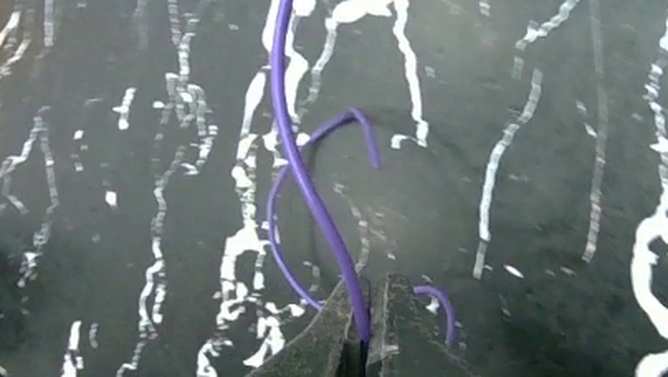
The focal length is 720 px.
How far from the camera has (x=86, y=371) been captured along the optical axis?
0.947 feet

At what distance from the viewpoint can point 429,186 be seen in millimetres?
193

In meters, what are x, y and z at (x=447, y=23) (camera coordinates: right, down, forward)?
(0.031, -0.044, 0.193)

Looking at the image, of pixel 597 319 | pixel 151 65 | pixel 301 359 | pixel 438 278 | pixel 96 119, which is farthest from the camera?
pixel 96 119

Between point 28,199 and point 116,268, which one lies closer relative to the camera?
point 116,268

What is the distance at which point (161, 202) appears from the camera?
0.27m

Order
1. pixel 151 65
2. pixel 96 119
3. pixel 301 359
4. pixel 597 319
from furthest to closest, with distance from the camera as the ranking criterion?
pixel 96 119 > pixel 151 65 > pixel 597 319 > pixel 301 359

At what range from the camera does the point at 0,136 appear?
339mm

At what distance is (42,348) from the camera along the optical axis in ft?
1.02

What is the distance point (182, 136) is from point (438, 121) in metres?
0.10

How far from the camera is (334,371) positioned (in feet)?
0.29

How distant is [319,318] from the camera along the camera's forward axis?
115mm

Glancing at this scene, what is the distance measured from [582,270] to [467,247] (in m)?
0.03

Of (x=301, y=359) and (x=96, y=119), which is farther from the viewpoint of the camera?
(x=96, y=119)

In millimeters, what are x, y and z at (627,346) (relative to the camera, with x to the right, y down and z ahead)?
(67, 36, 157)

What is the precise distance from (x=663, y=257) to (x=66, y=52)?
25.1 centimetres

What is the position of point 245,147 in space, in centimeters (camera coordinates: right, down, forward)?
(-2.8, -1.3, 23.9)

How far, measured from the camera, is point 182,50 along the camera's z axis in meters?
0.26

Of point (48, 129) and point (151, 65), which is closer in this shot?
point (151, 65)

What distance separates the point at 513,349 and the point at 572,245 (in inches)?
1.20

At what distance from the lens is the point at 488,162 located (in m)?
0.18

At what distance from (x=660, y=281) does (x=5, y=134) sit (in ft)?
0.95

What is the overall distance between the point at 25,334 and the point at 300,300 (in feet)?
0.52
